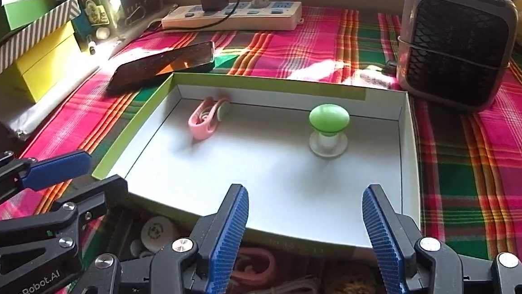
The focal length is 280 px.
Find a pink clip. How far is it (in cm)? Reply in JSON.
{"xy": [207, 119], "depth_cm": 24.0}
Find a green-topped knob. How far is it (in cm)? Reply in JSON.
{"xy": [328, 130], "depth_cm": 20.9}
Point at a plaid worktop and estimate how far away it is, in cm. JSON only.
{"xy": [508, 179], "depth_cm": 19.9}
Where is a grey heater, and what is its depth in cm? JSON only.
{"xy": [456, 44], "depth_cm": 22.3}
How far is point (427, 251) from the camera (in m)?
0.07
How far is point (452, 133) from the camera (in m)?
0.24
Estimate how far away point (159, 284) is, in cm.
5.7
